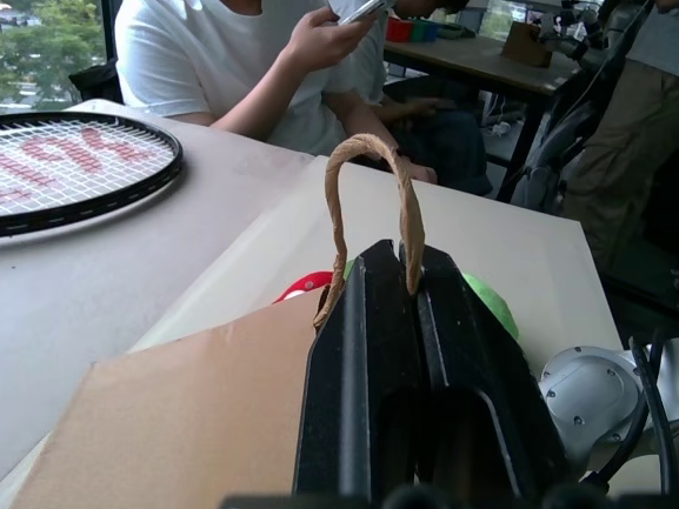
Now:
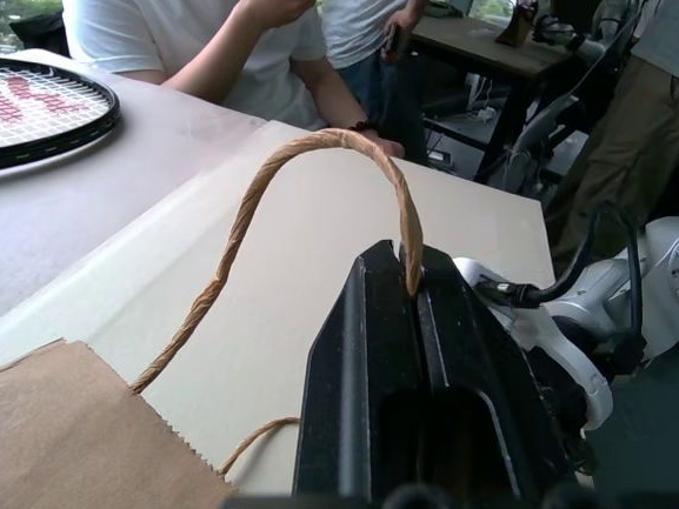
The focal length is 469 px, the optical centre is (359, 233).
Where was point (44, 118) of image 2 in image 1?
[120, 166]
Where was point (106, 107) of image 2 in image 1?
[170, 152]
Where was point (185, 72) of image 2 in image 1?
[233, 113]
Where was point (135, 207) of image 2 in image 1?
[215, 247]
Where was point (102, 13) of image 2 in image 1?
[154, 62]
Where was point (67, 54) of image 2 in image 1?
[121, 101]
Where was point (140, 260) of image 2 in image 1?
[230, 297]
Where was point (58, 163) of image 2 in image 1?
[140, 208]
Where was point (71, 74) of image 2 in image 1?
[135, 123]
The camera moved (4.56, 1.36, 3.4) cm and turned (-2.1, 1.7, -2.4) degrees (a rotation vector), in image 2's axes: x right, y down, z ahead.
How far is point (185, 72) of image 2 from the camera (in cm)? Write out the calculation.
Same point in image 1: (233, 113)
Lens distortion: small
Without the rotation = (233, 113) rotated by (2.1, -1.7, 2.4) degrees = (222, 88)
Shift in x = 222 − 185 = 37 px
Pixels from centre = 222 − 359 = -137 px
Depth = (focal length × move right − pixels from centre × move ahead) / shift = (469 × 4.56 − (-137) × 3.4) / 37 = (2138.64 − (-465.8)) / 37 = 2604.44 / 37 = 70.4 cm
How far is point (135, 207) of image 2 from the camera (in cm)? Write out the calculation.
Same point in image 1: (215, 247)
Lens distortion: small
Without the rotation = (215, 247) rotated by (2.1, -1.7, 2.4) degrees = (200, 223)
Shift in x = 200 − 135 = 65 px
Pixels from centre = 200 − 359 = -159 px
Depth = (focal length × move right − pixels from centre × move ahead) / shift = (469 × 4.56 − (-159) × 3.4) / 65 = (2138.64 − (-540.6)) / 65 = 2679.24 / 65 = 41.2 cm
